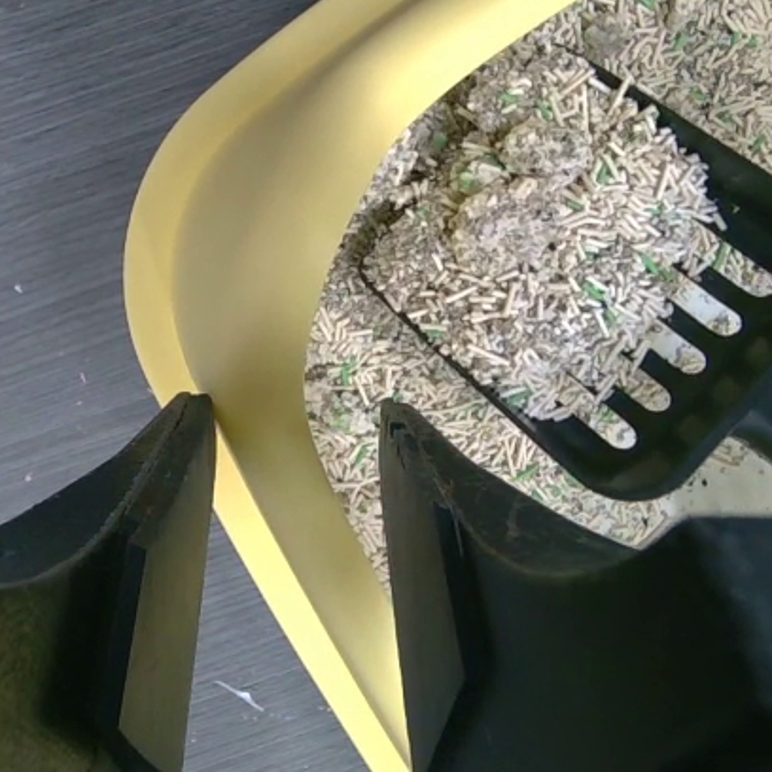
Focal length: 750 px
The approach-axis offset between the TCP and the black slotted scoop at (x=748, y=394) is 0.031 m.
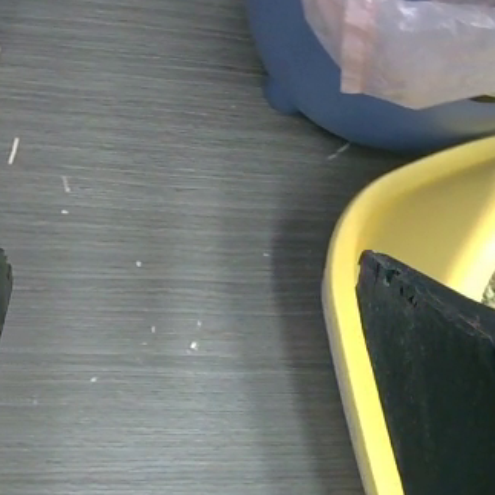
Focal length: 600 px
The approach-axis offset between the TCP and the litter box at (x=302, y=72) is 0.197 m.
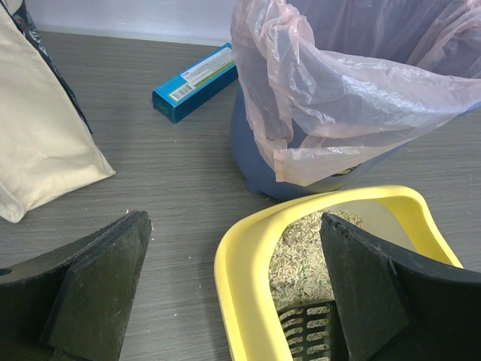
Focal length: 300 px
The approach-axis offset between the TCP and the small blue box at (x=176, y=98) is 0.315 m.
